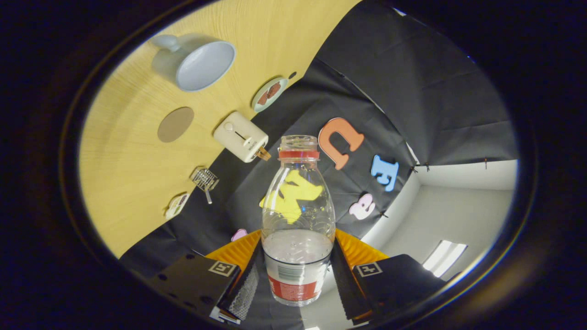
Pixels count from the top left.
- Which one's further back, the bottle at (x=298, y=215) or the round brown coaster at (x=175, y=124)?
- It's the round brown coaster.
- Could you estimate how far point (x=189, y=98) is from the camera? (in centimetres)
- It's about 20.1 cm away.
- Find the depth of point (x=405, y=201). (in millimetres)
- It's about 1439 mm away.
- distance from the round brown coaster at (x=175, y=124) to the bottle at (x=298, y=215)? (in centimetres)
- About 30.8 cm, straight-line.
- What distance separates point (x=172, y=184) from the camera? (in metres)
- Maybe 0.375 m.
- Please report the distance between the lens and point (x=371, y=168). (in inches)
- Roughly 41.2 in from the viewpoint.
